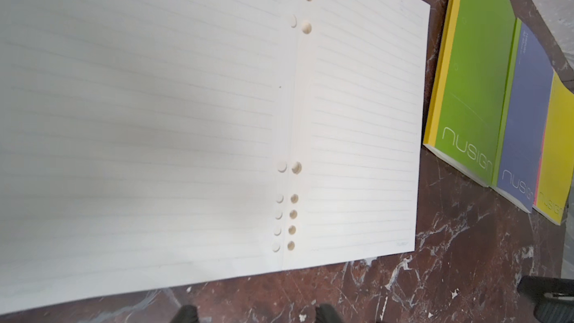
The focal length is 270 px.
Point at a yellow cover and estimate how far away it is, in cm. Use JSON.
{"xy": [567, 107], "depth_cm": 46.3}
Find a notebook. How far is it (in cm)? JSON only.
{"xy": [195, 116], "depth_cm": 14.4}
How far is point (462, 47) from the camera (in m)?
0.28
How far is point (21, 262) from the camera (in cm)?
11.0
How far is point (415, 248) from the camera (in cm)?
25.8
